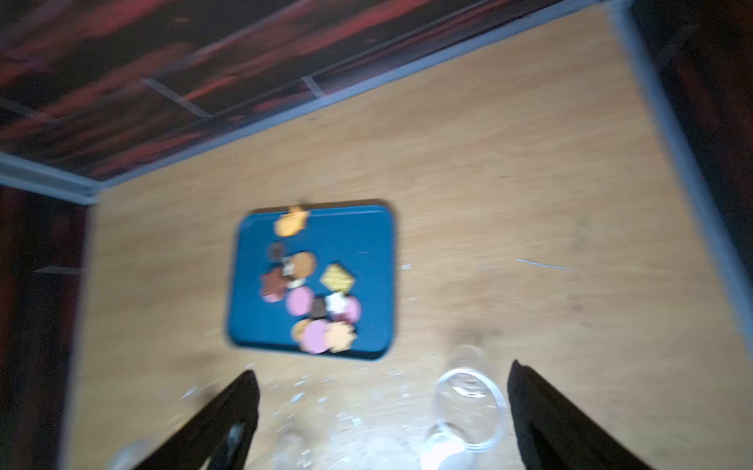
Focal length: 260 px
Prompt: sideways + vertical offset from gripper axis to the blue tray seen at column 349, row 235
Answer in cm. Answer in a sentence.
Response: To center the blue tray seen at column 349, row 235 on the tool axis, the gripper moves 5.6 cm to the left and 11.1 cm down.

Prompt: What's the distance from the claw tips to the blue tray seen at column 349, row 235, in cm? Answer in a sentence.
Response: The blue tray seen at column 349, row 235 sits 34.8 cm from the gripper's fingertips.

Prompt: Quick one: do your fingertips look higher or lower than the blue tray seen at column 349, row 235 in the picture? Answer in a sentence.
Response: The fingertips are lower in the picture.

